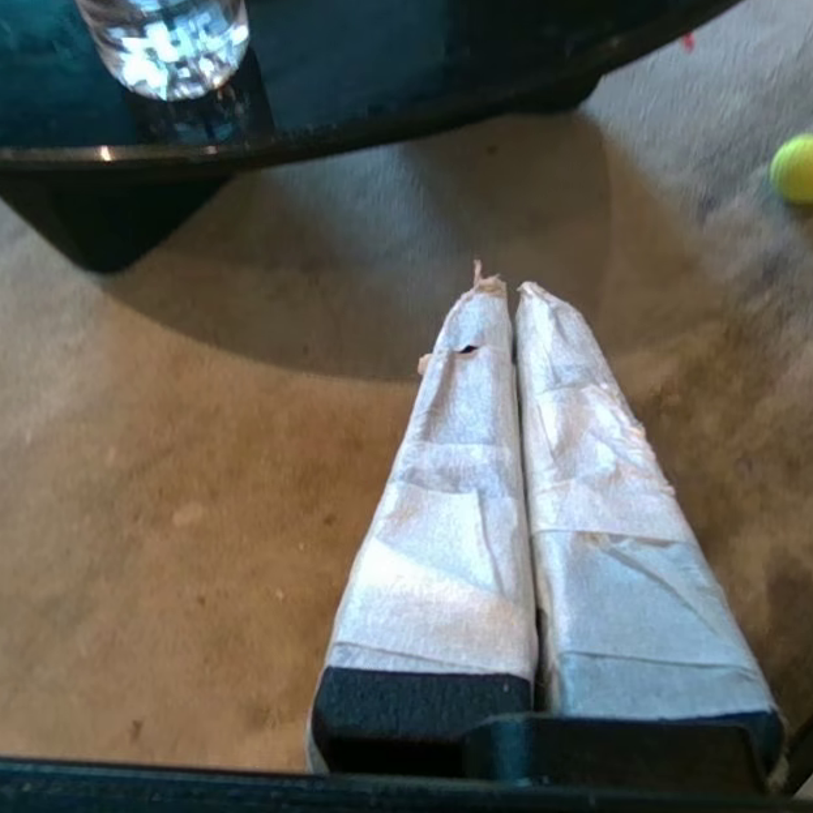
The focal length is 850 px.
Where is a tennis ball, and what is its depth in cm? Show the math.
Pixel: (808, 158)
Edge pixels: (805, 135), (805, 204)
Apparent size = 204 − 135 = 69 px
Physical size ≈ 6.9 cm
Distance from the camera = focal length × physical size ÷ apparent size = 850 × 6.9 ÷ 69 = 85.0 cm
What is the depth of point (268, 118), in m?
0.362
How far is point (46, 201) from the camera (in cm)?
72.3
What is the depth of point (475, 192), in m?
0.901
